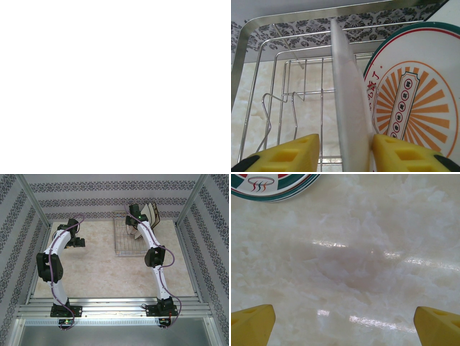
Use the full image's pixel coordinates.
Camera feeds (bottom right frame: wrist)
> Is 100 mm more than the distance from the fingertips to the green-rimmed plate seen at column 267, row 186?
No.
